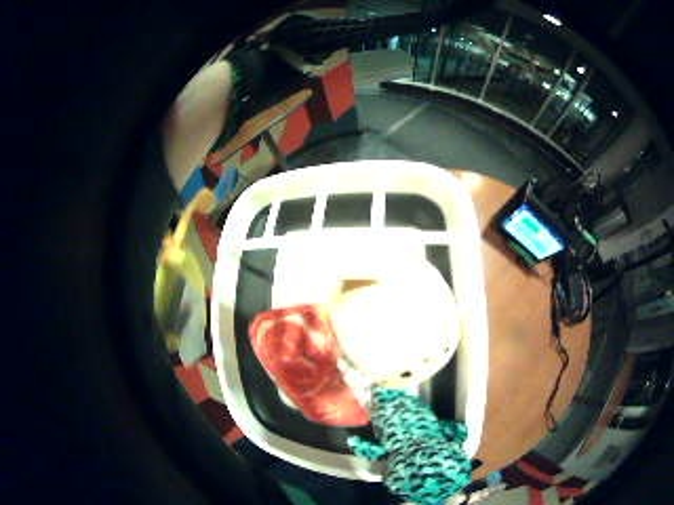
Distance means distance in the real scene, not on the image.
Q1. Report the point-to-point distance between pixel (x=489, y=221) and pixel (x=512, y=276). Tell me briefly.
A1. Around 11.3 centimetres, point to point.

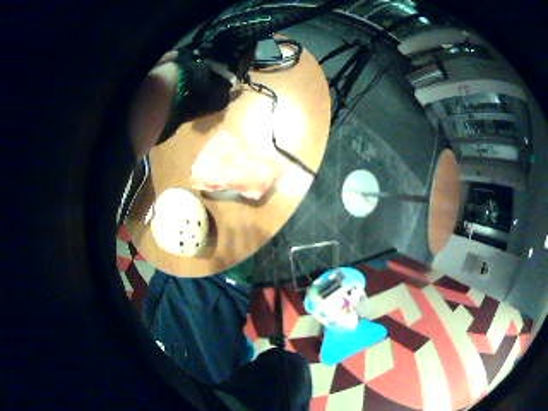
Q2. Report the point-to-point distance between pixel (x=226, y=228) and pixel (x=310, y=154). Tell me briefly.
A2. Around 24.8 centimetres, point to point.

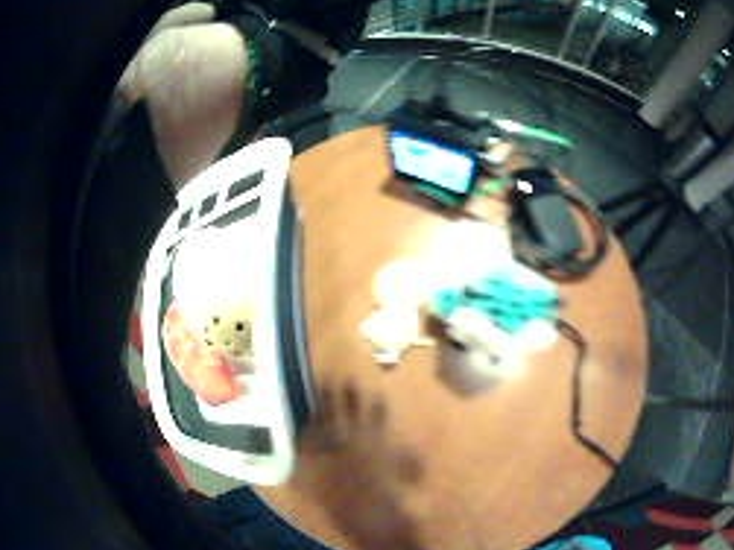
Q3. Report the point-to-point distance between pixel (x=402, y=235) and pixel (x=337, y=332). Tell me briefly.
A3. Around 15.2 centimetres, point to point.

